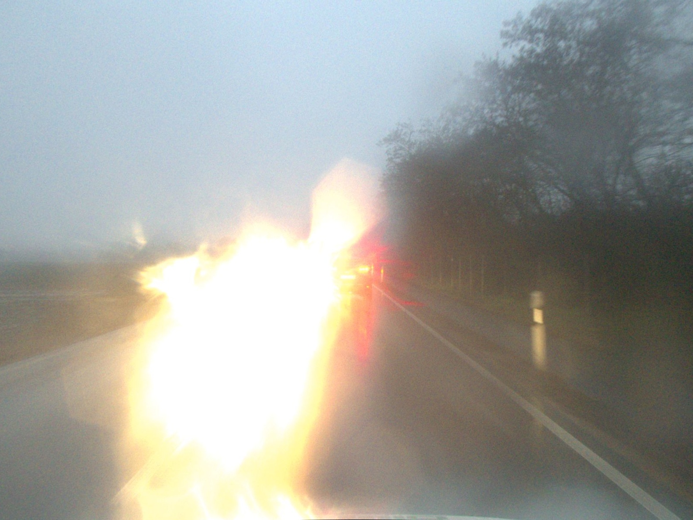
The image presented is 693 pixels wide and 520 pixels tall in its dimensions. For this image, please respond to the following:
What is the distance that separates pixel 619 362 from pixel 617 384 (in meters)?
2.29

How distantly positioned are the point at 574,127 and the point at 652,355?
10.5m

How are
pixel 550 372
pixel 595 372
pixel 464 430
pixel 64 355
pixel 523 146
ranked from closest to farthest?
pixel 464 430 < pixel 550 372 < pixel 595 372 < pixel 64 355 < pixel 523 146

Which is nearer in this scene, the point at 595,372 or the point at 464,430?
the point at 464,430

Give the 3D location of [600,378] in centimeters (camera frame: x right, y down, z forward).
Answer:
(364, 162, 1001)

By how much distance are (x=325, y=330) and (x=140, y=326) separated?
323 inches

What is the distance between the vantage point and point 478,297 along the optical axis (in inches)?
1216

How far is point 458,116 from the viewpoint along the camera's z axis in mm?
32937

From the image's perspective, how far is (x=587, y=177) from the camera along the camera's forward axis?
908 inches

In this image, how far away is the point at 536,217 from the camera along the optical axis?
91.4 ft

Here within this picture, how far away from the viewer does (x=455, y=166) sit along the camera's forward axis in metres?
30.8

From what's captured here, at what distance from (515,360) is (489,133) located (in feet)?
57.3

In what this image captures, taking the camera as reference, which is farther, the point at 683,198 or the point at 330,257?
the point at 330,257

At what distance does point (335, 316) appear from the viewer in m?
23.8

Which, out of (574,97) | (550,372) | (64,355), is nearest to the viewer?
(550,372)

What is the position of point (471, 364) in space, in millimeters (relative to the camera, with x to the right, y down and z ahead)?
(1923, 1541, 10799)

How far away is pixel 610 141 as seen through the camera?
18541 millimetres

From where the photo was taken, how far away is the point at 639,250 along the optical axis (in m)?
21.9

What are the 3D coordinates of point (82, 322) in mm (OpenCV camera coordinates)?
(-7292, 1642, 19404)

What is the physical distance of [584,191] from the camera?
24836 mm

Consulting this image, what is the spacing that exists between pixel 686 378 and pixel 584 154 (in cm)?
1166

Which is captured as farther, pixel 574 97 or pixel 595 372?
pixel 574 97

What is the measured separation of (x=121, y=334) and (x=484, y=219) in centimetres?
2215
